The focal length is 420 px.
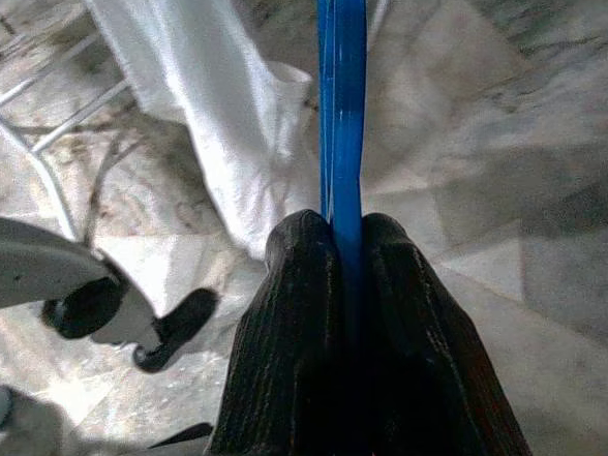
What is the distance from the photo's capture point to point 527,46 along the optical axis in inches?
34.86

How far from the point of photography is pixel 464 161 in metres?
0.799

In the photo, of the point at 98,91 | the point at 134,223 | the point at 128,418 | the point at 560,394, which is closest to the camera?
the point at 560,394

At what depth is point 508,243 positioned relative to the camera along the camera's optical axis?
71.4cm

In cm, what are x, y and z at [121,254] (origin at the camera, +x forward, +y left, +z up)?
(84.0, 36.4, -5.4)

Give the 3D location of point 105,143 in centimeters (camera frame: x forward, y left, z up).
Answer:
(96.5, 45.6, 19.5)

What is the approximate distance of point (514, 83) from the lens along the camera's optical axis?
0.857 m

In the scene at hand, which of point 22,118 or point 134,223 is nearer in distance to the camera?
point 134,223

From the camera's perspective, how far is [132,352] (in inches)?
29.76

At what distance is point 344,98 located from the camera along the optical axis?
2.88 inches

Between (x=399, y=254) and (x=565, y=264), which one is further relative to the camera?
(x=565, y=264)

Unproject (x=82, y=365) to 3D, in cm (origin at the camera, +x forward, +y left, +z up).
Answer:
(76.4, 40.2, -24.9)

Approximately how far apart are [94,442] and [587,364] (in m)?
0.793

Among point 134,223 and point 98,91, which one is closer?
point 134,223

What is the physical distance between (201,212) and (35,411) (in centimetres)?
45.4

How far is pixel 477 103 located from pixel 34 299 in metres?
0.826

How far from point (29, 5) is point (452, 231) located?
1.359m

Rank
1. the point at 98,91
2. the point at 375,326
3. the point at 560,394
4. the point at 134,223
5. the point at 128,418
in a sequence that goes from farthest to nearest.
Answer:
the point at 98,91
the point at 134,223
the point at 128,418
the point at 560,394
the point at 375,326

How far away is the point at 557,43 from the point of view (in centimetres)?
87.8

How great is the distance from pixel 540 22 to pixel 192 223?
2.849 feet

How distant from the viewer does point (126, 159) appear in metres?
0.934

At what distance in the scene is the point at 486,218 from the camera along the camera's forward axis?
29.16 inches

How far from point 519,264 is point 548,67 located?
456 millimetres
